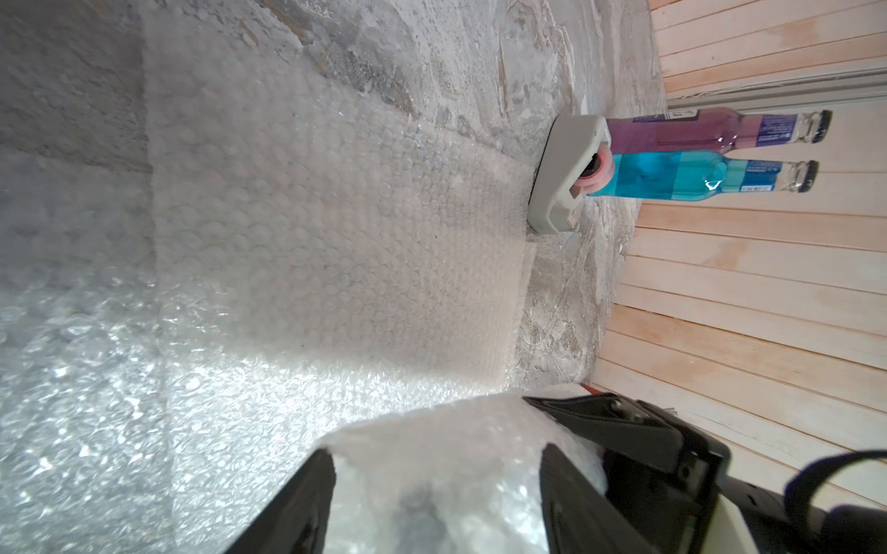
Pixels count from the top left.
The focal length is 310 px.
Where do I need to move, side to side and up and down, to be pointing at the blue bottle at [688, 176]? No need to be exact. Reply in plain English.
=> Correction is 284 millimeters right and 32 millimeters up.
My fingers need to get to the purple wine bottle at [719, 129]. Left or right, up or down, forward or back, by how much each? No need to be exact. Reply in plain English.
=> 311 millimeters right, 75 millimeters up and 312 millimeters forward to get there.
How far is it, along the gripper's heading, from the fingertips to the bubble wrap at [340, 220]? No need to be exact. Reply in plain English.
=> Close to 119 millimeters.
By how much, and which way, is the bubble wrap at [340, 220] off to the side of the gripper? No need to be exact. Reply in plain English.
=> It's 57 millimeters left.
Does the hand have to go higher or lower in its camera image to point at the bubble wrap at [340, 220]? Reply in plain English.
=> The gripper should go up.
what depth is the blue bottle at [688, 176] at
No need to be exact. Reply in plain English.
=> The camera is 347 millimeters from the blue bottle at [688, 176].
